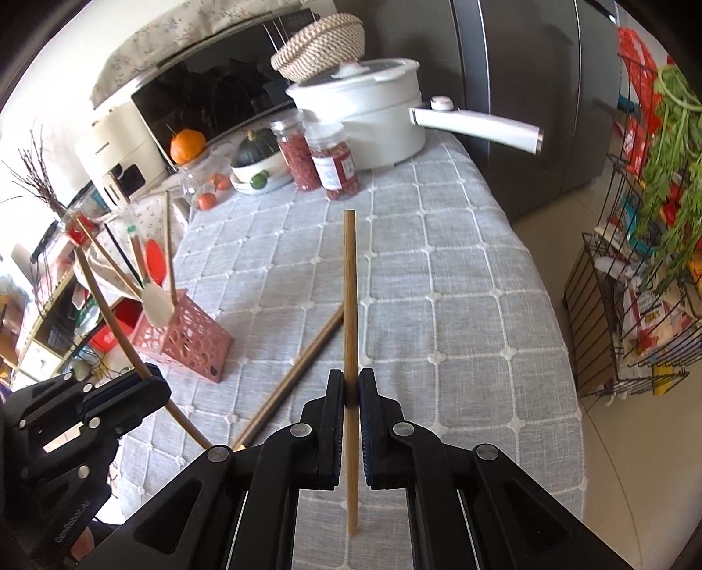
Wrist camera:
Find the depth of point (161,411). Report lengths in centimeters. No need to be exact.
~29 centimeters
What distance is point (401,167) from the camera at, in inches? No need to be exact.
~17 inches
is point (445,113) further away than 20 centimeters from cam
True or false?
true
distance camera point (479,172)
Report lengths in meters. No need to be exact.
~0.38 meters
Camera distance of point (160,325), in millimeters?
~210 millimeters
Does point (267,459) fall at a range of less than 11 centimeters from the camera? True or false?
true
